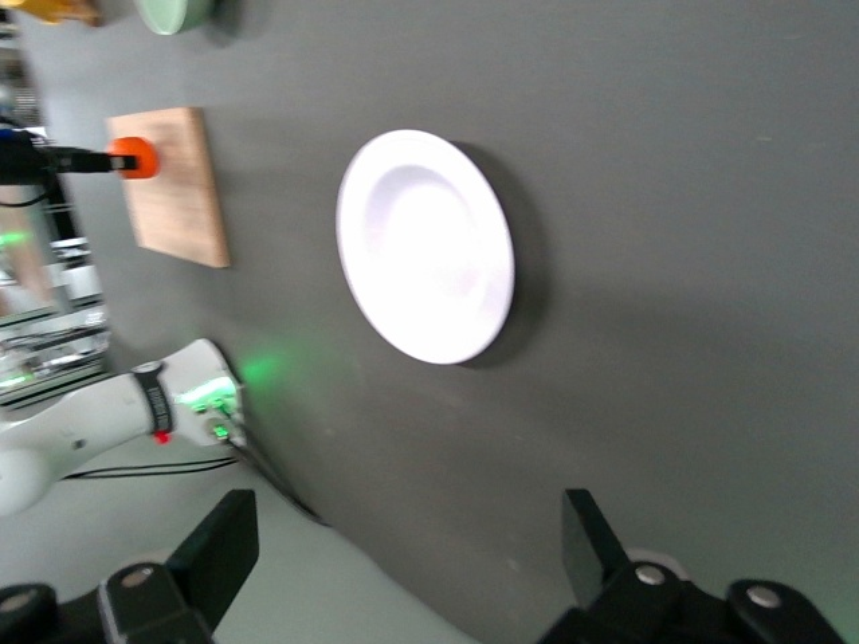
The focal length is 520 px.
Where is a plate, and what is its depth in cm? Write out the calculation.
Position in the image: (423, 247)
Edges: (387, 132), (463, 362)
Size in pixels = √((463 − 387)² + (362 − 132)²) = 242 px
True size ≈ 21.7 cm
Depth = focal length × true size ÷ size in pixels = 520 × 21.7 ÷ 242 = 46.6 cm
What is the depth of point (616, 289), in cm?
39.6
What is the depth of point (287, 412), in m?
0.832
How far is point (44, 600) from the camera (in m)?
0.097
